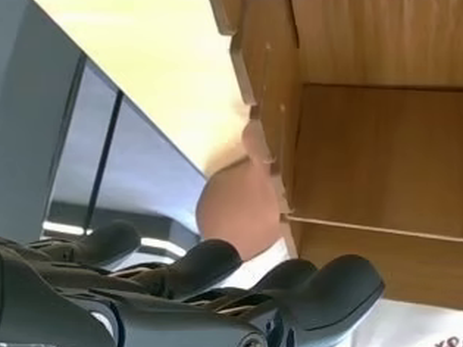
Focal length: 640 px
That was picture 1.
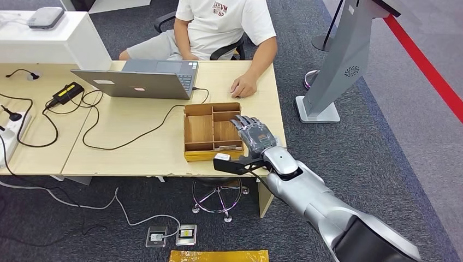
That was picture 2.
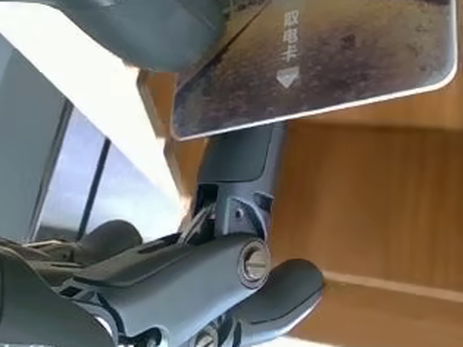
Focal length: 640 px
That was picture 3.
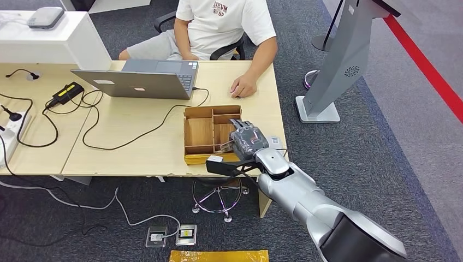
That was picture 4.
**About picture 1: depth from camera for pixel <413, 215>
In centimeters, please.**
21.4 centimeters

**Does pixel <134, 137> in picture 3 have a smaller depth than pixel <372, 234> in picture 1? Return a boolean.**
False

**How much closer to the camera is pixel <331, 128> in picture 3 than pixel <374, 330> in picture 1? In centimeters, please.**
60.4 centimeters

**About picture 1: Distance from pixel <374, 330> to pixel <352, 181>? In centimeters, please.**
66.5 centimeters

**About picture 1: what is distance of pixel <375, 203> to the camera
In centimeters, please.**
22.0 centimeters

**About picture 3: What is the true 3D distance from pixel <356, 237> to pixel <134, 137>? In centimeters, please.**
32.1 centimeters

